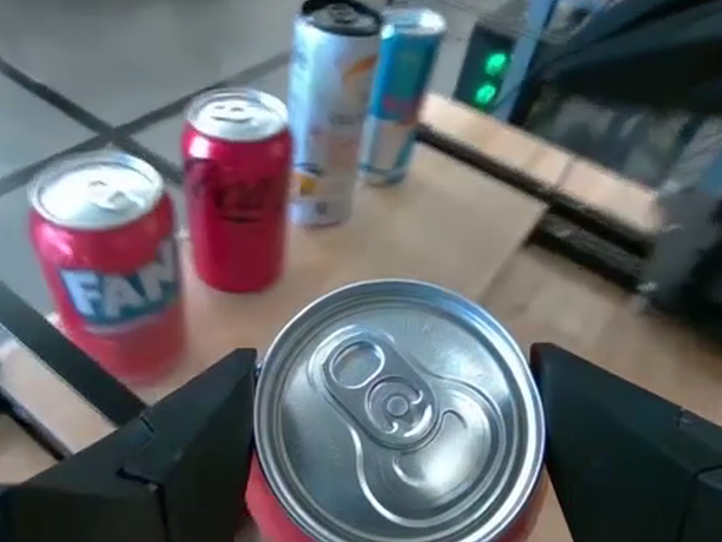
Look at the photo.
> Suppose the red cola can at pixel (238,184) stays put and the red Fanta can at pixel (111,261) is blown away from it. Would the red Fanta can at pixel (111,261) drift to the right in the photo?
no
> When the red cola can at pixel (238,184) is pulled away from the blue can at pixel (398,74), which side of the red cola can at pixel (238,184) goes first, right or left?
left
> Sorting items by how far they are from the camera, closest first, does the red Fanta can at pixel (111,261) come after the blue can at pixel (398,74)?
no
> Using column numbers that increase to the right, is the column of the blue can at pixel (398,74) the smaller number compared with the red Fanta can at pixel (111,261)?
no
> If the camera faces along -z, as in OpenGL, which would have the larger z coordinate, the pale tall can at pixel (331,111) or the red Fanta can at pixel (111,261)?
the red Fanta can
